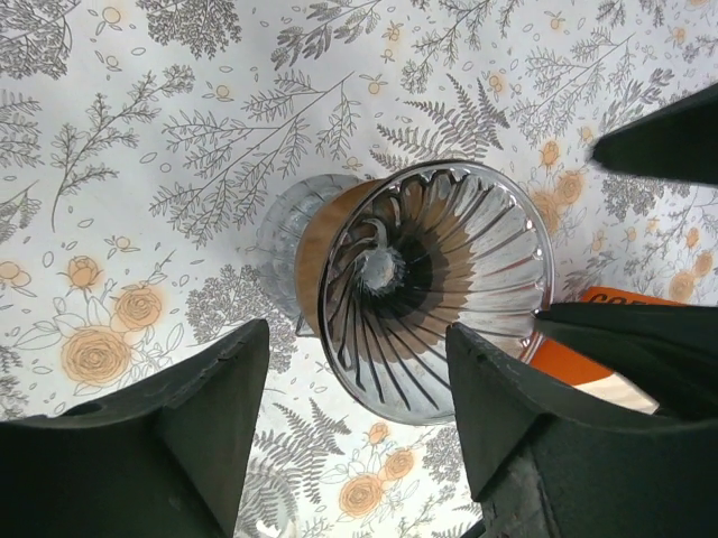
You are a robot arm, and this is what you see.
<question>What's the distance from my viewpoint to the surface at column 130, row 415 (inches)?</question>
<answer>2.6 inches.</answer>
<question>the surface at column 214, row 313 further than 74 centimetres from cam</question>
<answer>Nope.</answer>
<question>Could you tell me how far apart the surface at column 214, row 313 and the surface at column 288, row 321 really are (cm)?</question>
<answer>5.3 centimetres.</answer>
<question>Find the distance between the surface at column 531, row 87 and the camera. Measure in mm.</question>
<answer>368 millimetres.</answer>
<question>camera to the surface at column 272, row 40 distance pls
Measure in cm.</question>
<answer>29.0 centimetres.</answer>
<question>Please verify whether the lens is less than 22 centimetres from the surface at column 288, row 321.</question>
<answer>Nope.</answer>
